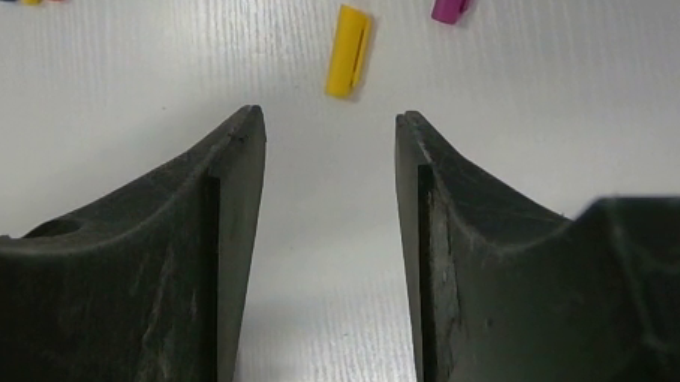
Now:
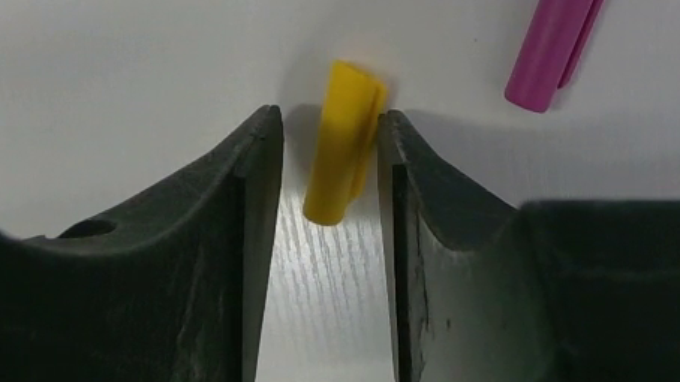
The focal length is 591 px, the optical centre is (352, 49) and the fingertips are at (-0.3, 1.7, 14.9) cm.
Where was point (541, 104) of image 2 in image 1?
[452, 19]
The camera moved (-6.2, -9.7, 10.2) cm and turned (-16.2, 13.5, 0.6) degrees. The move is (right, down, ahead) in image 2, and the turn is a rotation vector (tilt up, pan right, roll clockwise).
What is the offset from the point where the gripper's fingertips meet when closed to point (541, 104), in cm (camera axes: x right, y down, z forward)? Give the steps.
Match in image 1: (452, 19)
Lens distortion: small
Without the rotation = (452, 19) rotated by (16.2, -13.5, -0.6) degrees = (311, -155)
Parallax in y = -155 - 104 = -259 px
Pixels from centre = -155 - 49 = -204 px
Depth = (focal length · move down - pixels from centre · move ahead) / parallax = (591 · (-9.7) - (-204) · 10.2) / (-259) = (-5732.7 - (-2080.8)) / (-259) = -3651.9 / (-259) = 14.1 cm
Right of the camera = (x - centre x) · depth / focal length = (541 - 352) · 14.1 / 591 = 4.5 cm
Down from the camera = (y - centre y) · depth / focal length = (104 - 49) · 14.1 / 591 = 1.3 cm
From the fingertips = (right, down, depth) - fingertips = (4.5, 1.3, 14.1) - (-0.3, 1.7, 14.9) = (4.8, -0.4, -0.8) cm
If I closed now, would that point be between the fingertips? maybe
